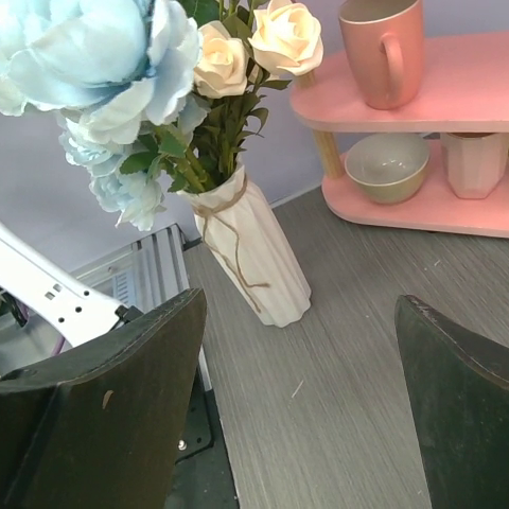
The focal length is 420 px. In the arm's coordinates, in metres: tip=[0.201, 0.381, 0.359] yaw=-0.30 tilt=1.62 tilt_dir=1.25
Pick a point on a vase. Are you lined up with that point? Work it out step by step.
Vase: at (237, 223)
Spot straight below the gripper: (395, 506)
Gap right in the picture ≈ -0.102 m
Gap up in the picture ≈ 0.207 m
Picture right, in the arm's axes = (cos(yaw), sin(yaw)) = (cos(-0.30), sin(-0.30)) = (0.955, -0.296)
Picture up, in the arm's axes = (-sin(yaw), cos(yaw)) = (0.296, 0.955)
Move = gap right · picture right + gap up · picture up = -0.102 · (0.955, -0.296) + 0.207 · (0.296, 0.955) = (-0.036, 0.228) m
Goal = tip + move = (0.201, 0.381) + (-0.036, 0.228) = (0.165, 0.609) m
Distance to move = √((-0.036)² + 0.228²) = 0.231 m
Lined up (within 0.02 m)? 0.231 ≥ 0.02, so no
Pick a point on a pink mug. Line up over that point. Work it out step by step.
Pink mug: at (383, 31)
Spot straight below the gripper: (395, 506)
Gap right in the picture ≈ 0.067 m (as if seen from straight overhead; perspective puts the point's pixel left of the landing spot)
Gap up in the picture ≈ 0.319 m
Picture right, in the arm's axes = (cos(yaw), sin(yaw)) = (cos(-0.30), sin(-0.30)) = (0.955, -0.296)
Picture up, in the arm's axes = (-sin(yaw), cos(yaw)) = (0.296, 0.955)
Move = gap right · picture right + gap up · picture up = 0.067 · (0.955, -0.296) + 0.319 · (0.296, 0.955) = (0.158, 0.285) m
Goal = tip + move = (0.201, 0.381) + (0.158, 0.285) = (0.359, 0.666) m
Distance to move = √(0.158² + 0.285²) = 0.326 m
Lined up already (within 0.02 m)? 0.326 ≥ 0.02, so no
